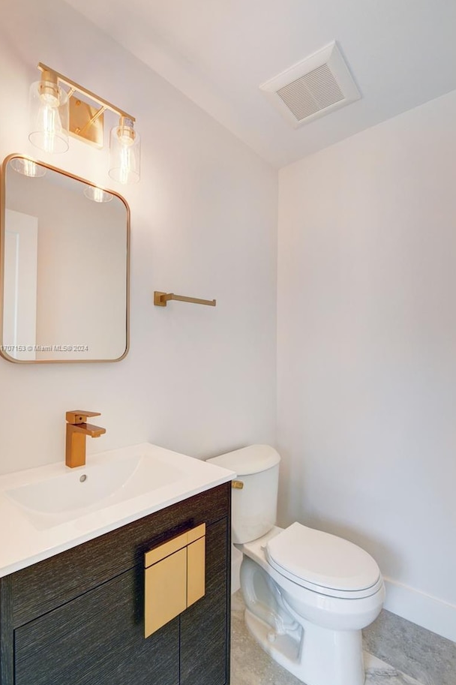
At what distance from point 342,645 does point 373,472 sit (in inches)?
29.7

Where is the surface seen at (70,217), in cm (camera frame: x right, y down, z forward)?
(-54, -42, 118)

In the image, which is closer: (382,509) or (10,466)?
(10,466)

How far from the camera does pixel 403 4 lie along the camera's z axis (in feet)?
3.94

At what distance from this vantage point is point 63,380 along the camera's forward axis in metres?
1.14

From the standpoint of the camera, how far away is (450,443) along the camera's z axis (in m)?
1.55

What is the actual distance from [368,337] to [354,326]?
10cm

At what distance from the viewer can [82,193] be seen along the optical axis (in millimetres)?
1200

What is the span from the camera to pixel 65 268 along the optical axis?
1.16m

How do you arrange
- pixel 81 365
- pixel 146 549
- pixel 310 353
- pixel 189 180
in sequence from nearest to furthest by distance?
1. pixel 146 549
2. pixel 81 365
3. pixel 189 180
4. pixel 310 353

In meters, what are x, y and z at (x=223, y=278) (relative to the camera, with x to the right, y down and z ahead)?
(-0.02, -0.33, 1.79)

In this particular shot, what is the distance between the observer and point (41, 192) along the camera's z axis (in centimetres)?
110

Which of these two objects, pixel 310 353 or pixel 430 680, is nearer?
pixel 430 680

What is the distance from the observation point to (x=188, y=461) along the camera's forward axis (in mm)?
1200

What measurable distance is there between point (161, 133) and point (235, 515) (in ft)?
5.61

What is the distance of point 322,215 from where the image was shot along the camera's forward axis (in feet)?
6.56

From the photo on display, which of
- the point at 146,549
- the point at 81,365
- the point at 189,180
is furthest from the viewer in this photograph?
the point at 189,180

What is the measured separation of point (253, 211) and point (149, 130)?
0.74 metres

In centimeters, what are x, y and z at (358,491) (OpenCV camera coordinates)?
(70, 80, 181)

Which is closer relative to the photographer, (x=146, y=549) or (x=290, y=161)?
(x=146, y=549)

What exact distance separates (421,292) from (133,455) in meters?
1.49

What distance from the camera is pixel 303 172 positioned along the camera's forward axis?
209cm

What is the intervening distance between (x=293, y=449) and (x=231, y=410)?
21.7 inches
